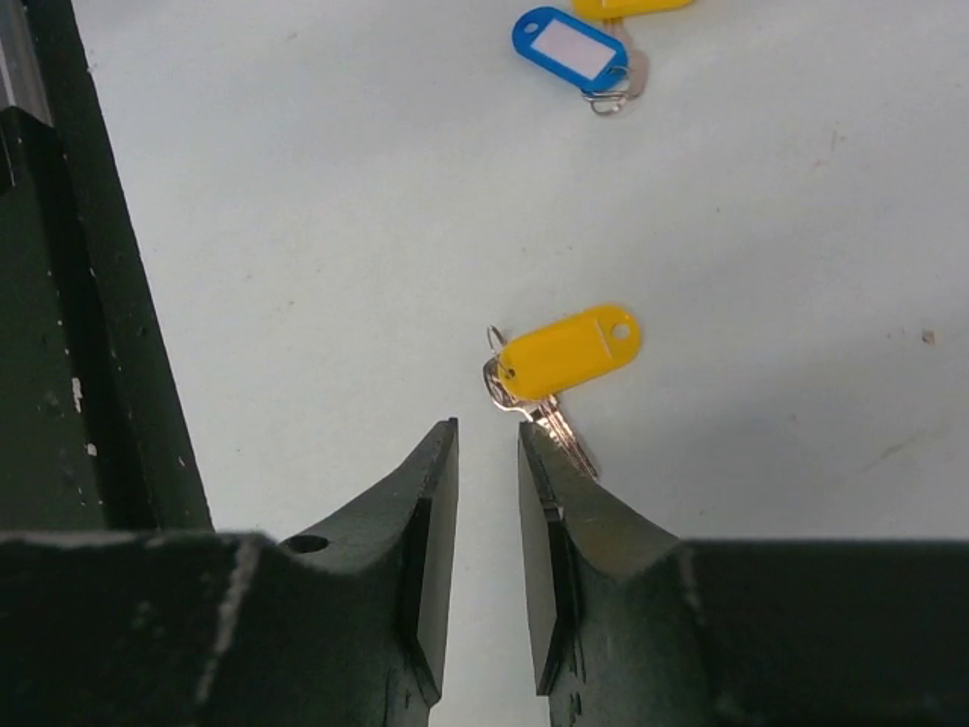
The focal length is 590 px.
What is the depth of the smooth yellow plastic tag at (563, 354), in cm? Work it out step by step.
Actual size ≈ 4.8 cm
Endpoints: (502, 379), (637, 325)
Size in pixels = √((637 − 502)² + (379 − 325)²) = 145 px
Depth = focal length × actual size / size in pixels = 590 × 4.8 / 145 = 19.5 cm
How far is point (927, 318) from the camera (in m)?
0.179
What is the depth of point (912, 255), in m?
0.183
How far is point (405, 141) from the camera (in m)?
0.229
